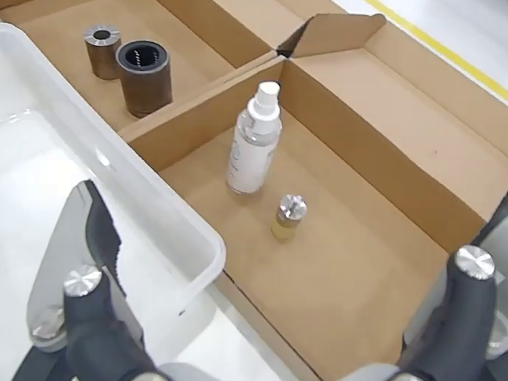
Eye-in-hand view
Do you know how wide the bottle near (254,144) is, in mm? Around 39 mm
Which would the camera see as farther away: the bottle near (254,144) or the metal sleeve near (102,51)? The metal sleeve
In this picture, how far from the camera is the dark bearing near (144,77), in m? Around 0.347 m
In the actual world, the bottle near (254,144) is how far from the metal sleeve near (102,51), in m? Around 0.218 m
